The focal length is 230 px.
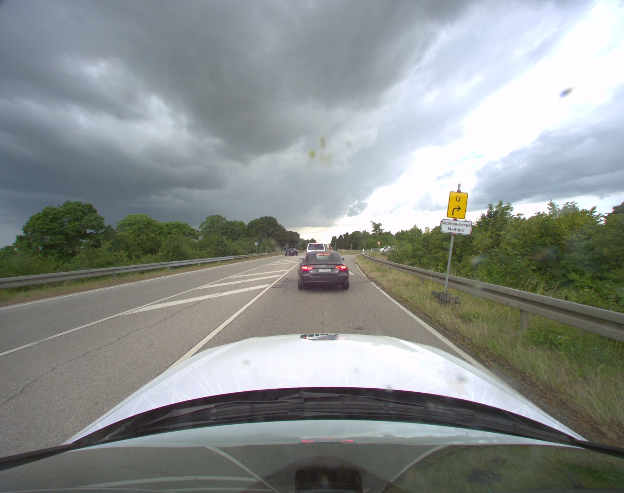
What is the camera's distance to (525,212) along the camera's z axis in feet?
57.3

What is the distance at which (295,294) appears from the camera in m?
7.70

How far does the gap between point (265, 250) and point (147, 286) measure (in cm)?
4281

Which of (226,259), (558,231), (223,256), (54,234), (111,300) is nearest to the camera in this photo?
(111,300)

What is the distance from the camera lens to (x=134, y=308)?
5.96 metres

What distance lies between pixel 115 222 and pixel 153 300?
47.9 m

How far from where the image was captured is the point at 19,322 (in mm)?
4983

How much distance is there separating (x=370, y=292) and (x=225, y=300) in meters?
4.55

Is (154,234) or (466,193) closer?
(466,193)

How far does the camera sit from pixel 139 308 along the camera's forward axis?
6016 mm

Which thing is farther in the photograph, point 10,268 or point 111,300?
point 10,268

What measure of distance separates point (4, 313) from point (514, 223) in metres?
24.3

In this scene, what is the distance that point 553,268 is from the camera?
1329 cm

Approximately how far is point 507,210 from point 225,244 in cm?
2959

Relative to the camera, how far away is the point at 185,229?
188ft

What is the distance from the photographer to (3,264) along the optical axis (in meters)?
9.60

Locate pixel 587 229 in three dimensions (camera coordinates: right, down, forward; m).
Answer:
(14.53, -0.84, 12.51)

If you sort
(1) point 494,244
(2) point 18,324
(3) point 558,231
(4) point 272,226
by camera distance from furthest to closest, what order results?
(4) point 272,226 → (1) point 494,244 → (3) point 558,231 → (2) point 18,324

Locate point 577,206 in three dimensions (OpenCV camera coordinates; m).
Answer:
(15.74, -2.27, 14.05)

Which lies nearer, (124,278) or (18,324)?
(18,324)

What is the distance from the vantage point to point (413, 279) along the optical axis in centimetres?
857

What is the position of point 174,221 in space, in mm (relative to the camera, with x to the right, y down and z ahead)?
(-36321, -5859, 59651)

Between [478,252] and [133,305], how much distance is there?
22984mm
